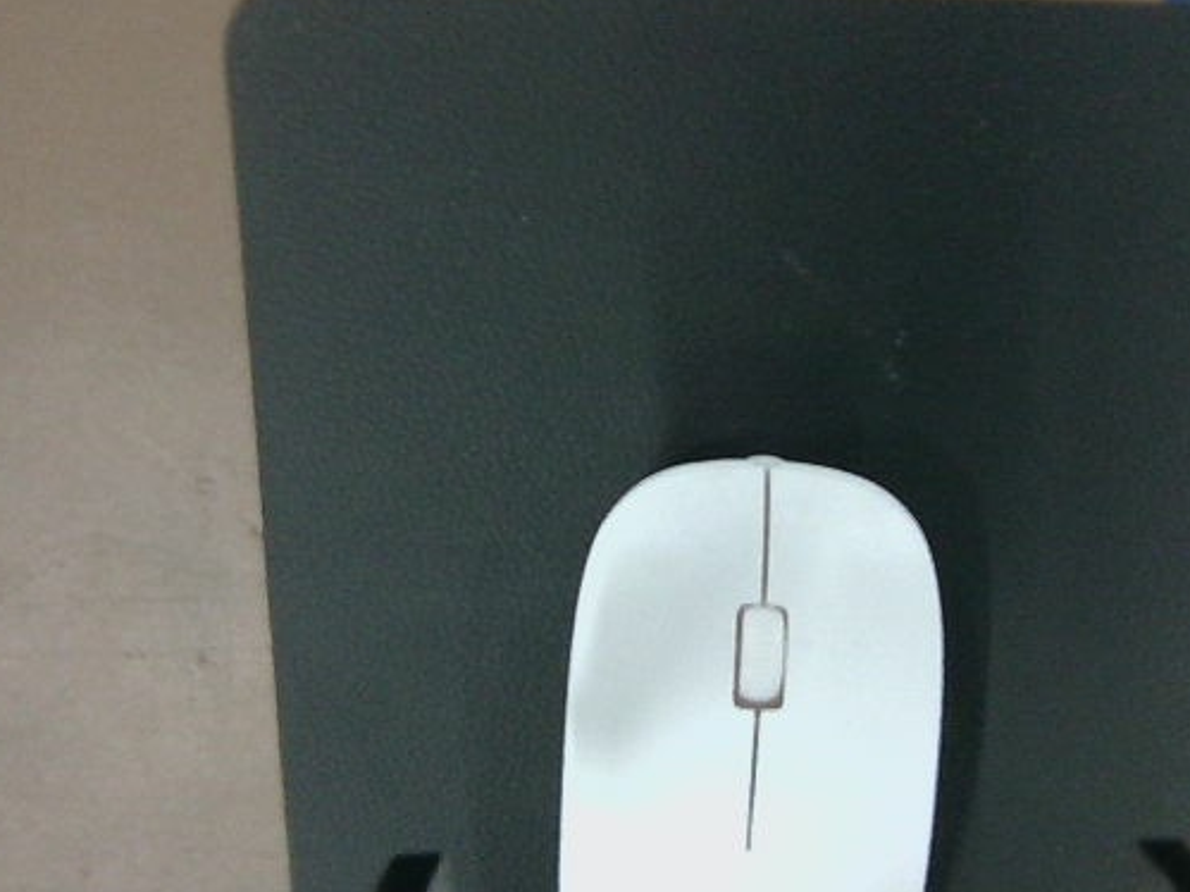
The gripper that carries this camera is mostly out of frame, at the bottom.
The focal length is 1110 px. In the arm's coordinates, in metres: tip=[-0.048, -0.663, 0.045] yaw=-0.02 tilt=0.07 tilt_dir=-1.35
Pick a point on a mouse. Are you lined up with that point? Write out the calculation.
Mouse: at (754, 669)
Going straight down, the gripper lands at: (772, 819)
Offset right in the image ≈ -0.002 m
Offset up in the image ≈ 0.025 m
Image right, in the arm's axes = (cos(yaw), sin(yaw)) = (cos(-0.02), sin(-0.02)) = (1.000, -0.020)
Image up, in the arm's axes = (-sin(yaw), cos(yaw)) = (0.020, 1.000)
Move = offset right · image right + offset up · image up = -0.002 · (1.000, -0.020) + 0.025 · (0.020, 1.000) = (-0.002, 0.025) m
New position = tip + move = (-0.048, -0.663) + (-0.002, 0.025) = (-0.050, -0.638) m
Distance to move = √((-0.002)² + 0.025²) = 0.025 m
Lined up (within 0.02 m)? 0.025 ≥ 0.02, so no
